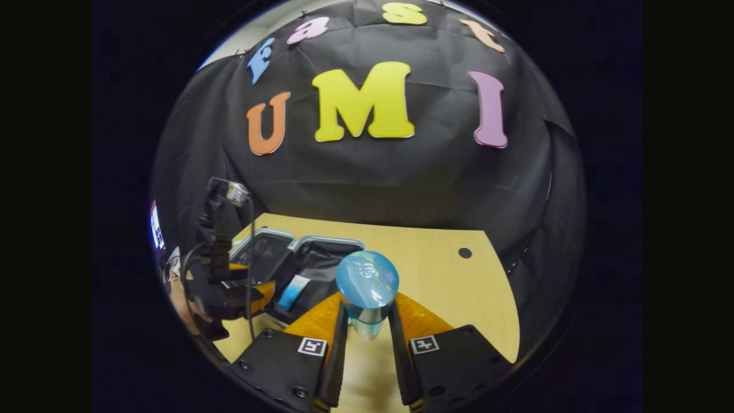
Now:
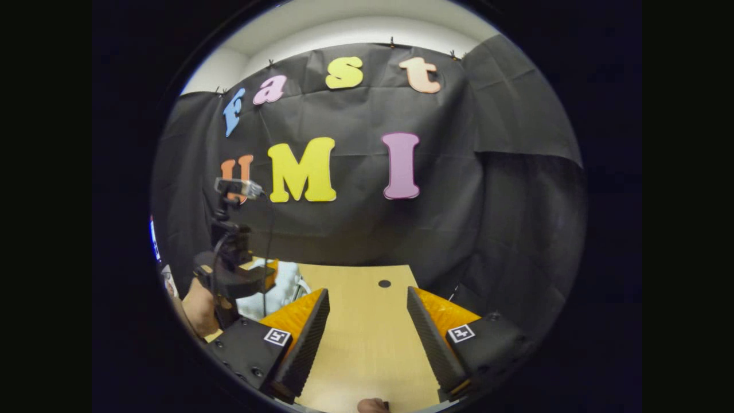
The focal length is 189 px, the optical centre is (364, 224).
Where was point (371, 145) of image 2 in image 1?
[454, 79]
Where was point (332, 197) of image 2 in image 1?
[409, 133]
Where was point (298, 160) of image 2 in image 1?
[358, 87]
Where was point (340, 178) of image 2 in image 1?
[418, 110]
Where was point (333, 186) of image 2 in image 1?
[410, 119]
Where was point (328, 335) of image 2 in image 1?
hidden
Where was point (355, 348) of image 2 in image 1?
hidden
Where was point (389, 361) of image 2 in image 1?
hidden
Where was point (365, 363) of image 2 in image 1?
hidden
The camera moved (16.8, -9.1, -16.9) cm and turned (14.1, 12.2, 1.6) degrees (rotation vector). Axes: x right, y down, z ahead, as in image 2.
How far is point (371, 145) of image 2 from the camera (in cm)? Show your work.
Match in image 1: (454, 79)
Lens distortion: too large to triangulate
Depth ≈ 78.1 cm
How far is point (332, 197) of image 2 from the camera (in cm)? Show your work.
Match in image 1: (409, 133)
Lens distortion: too large to triangulate
Depth ≈ 85.8 cm
